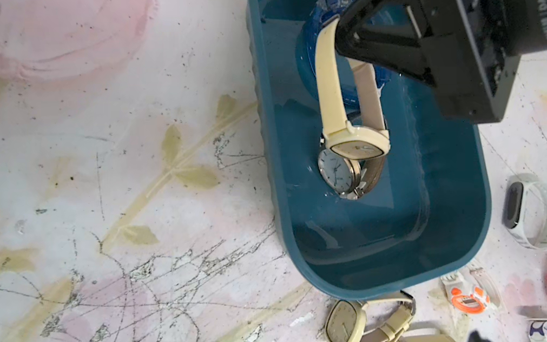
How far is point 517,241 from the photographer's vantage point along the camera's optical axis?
0.327m

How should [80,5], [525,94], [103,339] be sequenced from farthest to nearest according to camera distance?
[525,94]
[80,5]
[103,339]

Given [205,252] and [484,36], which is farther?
[205,252]

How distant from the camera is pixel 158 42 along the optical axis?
27.8 centimetres

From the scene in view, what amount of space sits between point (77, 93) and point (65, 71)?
0.015 m

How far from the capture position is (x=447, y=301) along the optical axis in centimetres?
30.3

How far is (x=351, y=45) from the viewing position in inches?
7.87

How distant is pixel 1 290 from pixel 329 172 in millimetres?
204

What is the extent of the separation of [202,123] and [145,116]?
36mm

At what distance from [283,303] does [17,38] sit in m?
0.234

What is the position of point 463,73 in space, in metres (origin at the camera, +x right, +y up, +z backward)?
(0.075, 0.036, -0.131)

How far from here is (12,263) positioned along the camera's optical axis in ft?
0.793

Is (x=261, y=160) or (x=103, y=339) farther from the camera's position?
(x=261, y=160)

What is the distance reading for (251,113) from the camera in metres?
0.286

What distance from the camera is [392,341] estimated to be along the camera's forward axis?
0.893 feet

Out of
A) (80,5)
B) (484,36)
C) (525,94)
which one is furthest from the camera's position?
(525,94)

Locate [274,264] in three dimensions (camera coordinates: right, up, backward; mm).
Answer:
(4, -64, -274)

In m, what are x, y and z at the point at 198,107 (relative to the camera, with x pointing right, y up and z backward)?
(-0.051, 0.044, -0.278)

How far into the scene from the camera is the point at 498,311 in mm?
314

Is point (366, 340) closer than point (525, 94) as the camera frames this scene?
Yes

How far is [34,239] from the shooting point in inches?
9.68

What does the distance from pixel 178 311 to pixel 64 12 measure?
197 mm

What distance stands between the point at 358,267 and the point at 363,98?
12.6 centimetres
